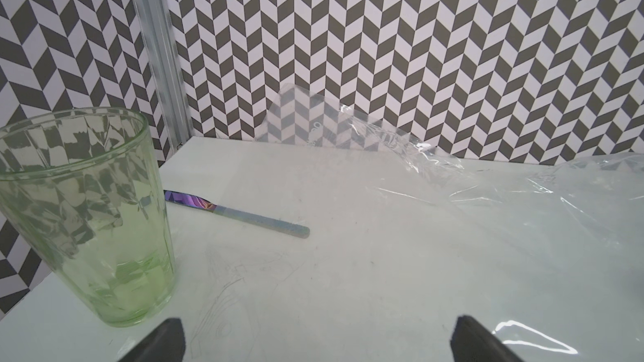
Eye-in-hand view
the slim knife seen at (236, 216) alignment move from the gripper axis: 65 millimetres left, 105 millimetres down
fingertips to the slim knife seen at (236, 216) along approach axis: 185 millimetres
